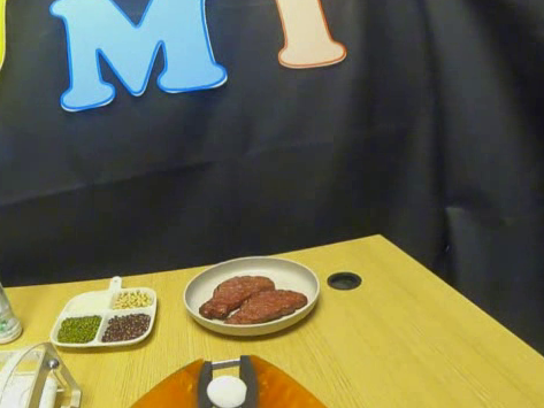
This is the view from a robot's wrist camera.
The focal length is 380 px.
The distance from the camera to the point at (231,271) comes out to 58.6 cm.
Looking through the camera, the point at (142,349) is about 41.7 cm away.
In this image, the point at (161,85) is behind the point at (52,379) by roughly 41.4 cm.
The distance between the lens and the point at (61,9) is 62.9 cm.
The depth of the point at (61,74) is 66.3 cm.
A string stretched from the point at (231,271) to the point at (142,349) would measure 21.2 cm.
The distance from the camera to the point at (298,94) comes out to 84.0 cm.
